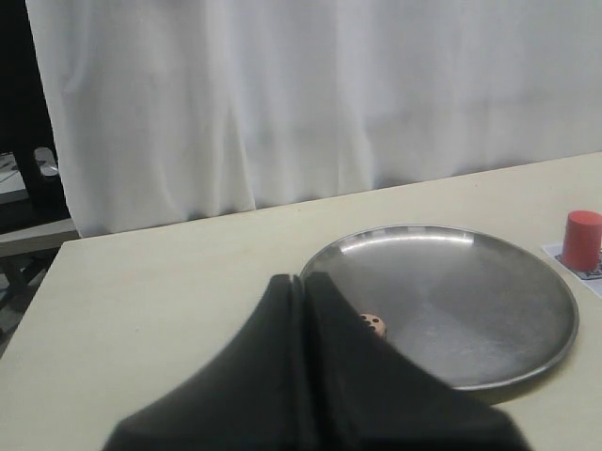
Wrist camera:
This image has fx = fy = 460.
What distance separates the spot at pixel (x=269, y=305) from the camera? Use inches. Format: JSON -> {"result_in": 3.8}
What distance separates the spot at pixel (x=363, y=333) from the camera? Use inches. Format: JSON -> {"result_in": 3.4}
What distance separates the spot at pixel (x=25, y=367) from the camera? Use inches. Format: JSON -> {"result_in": 16.8}
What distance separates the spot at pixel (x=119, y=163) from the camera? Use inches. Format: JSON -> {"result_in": 24.9}
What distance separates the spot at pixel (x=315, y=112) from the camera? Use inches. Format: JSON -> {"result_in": 26.1}
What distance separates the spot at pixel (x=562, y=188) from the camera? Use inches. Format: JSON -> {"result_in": 26.6}
